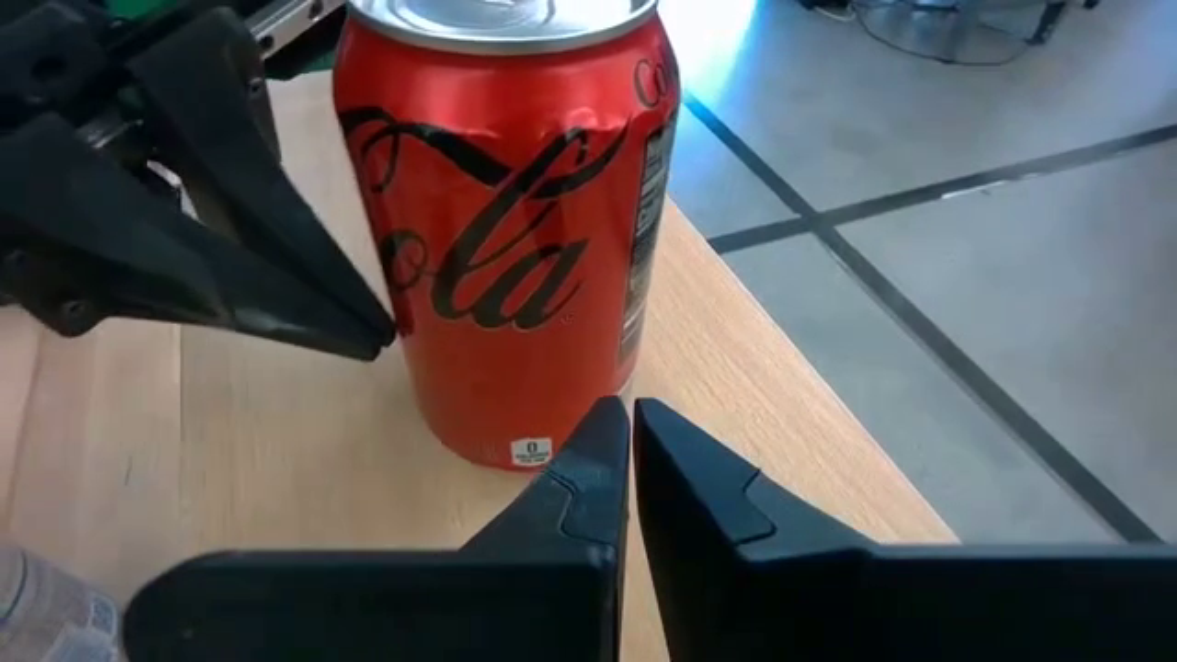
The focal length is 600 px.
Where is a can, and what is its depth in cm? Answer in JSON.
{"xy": [506, 219], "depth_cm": 11.1}
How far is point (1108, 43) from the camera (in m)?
2.704
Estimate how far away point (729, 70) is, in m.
2.451
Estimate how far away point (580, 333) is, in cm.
13.7
